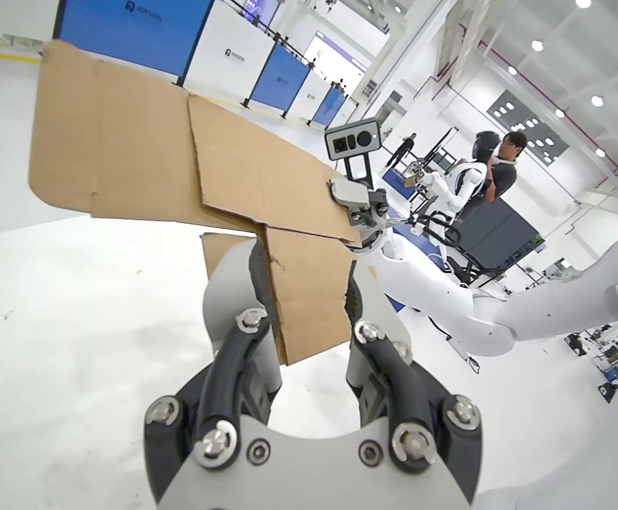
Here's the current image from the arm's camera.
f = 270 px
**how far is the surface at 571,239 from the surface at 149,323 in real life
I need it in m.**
Close to 8.46 m.

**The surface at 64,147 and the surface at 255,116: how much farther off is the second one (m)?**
Looks like 4.09 m.

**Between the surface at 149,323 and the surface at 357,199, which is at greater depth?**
The surface at 149,323, it's more distant.

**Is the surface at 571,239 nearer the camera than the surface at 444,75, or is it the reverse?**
The surface at 571,239 is closest.

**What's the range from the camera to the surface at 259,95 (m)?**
Somewhere near 4.27 m.

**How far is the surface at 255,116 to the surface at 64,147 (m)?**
They're about 4.66 m apart.

